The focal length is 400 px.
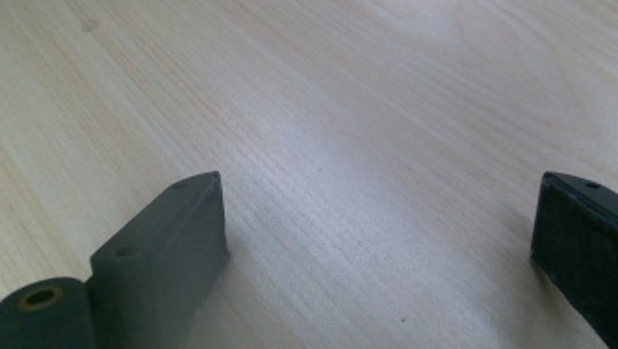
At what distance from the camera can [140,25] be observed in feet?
0.488

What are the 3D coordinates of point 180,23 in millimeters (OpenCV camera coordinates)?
(-45, -54, 148)

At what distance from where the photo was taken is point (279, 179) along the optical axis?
0.115 m

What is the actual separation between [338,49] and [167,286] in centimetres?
9.7

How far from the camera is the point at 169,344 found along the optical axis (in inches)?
2.70

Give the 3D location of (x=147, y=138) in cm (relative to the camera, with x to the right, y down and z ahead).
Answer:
(-4.8, -1.1, 12.5)

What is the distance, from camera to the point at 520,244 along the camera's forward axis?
0.329 feet

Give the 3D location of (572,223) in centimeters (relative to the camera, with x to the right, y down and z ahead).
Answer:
(5.1, 0.9, 7.3)

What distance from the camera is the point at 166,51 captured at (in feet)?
0.465

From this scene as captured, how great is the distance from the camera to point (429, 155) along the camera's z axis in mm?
114

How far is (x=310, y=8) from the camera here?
0.146 meters

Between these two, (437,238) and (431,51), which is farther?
(431,51)

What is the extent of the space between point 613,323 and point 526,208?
43mm

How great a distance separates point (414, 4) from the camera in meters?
0.143

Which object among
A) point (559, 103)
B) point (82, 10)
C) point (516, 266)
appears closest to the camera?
point (516, 266)

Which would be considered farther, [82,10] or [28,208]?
[82,10]

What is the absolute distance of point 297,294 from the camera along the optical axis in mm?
100

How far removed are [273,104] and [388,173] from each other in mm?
42

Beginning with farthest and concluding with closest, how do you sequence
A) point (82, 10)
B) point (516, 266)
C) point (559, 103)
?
point (82, 10) → point (559, 103) → point (516, 266)

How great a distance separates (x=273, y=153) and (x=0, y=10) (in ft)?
0.405

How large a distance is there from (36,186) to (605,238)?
5.52 inches

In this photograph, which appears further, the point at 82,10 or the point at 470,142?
the point at 82,10

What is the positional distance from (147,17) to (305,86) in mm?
67
